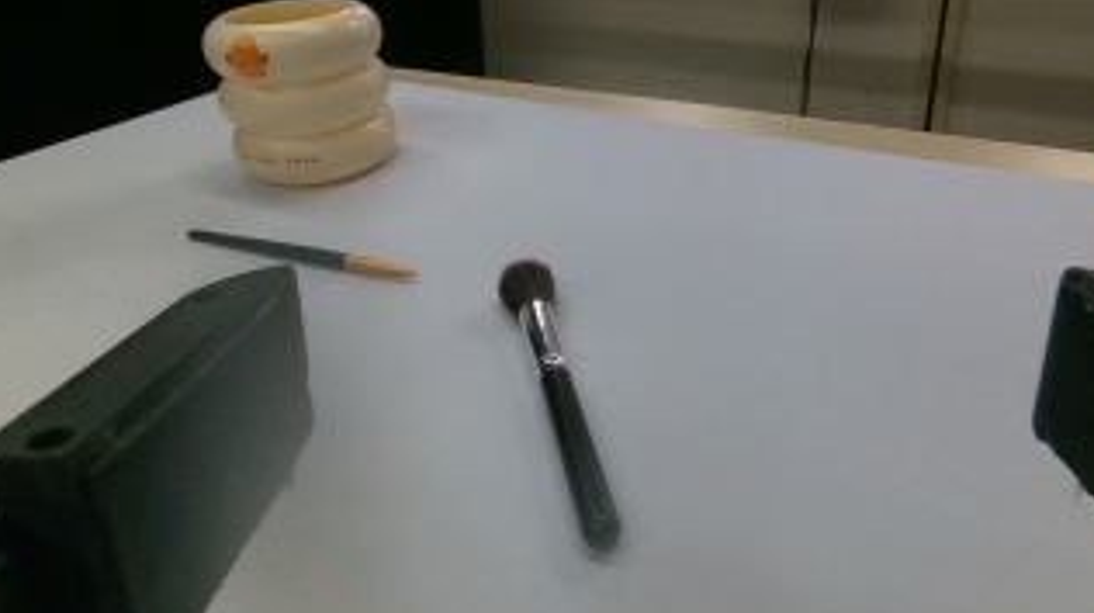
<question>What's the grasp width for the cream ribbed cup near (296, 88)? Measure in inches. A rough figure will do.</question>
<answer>Just about 4 inches.</answer>
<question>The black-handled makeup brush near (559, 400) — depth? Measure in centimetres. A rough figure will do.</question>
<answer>26 centimetres or so.</answer>
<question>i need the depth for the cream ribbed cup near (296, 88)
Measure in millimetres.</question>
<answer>Maybe 432 millimetres.</answer>
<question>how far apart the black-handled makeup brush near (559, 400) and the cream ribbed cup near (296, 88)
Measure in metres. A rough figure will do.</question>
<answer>Around 0.28 metres, point to point.</answer>
